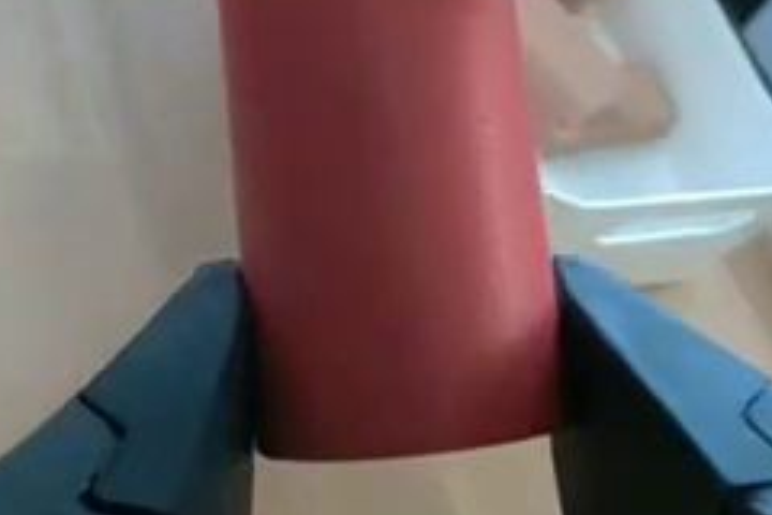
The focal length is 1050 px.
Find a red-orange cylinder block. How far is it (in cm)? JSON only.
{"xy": [387, 191], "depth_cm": 8.9}
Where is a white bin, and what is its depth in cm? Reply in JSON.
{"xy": [661, 204], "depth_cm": 30.6}
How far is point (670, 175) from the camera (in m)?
0.41
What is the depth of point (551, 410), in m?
0.09
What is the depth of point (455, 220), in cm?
8.9
